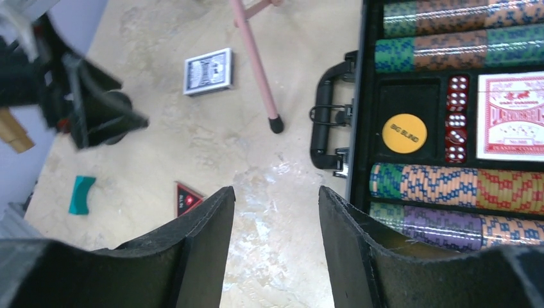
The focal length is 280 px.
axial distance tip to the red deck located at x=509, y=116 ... 5.4in.
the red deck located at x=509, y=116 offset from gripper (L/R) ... 9.3in to the right.
